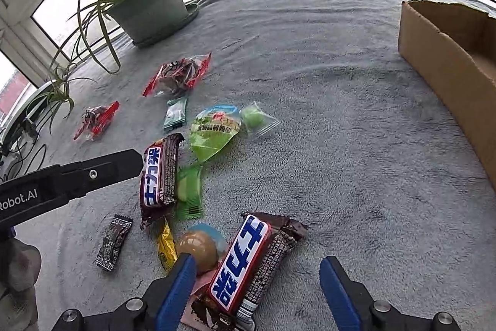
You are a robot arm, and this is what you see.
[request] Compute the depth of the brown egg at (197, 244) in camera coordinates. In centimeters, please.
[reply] 14cm.
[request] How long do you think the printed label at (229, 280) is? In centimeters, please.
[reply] 5cm.
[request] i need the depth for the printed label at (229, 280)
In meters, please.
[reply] 0.12m.
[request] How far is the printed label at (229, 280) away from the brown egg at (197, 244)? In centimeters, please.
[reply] 3cm.
